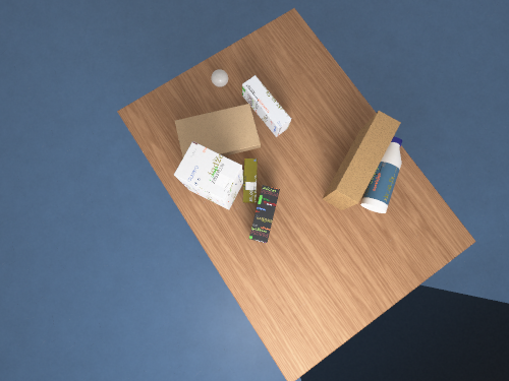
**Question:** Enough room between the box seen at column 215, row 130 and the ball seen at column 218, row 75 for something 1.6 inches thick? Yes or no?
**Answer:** yes

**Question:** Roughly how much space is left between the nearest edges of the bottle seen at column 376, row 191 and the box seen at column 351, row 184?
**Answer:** 0.4 inches

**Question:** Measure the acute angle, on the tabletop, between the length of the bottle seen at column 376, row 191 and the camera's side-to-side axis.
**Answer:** 68 degrees

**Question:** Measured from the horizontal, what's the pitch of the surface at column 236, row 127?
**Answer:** 0 degrees

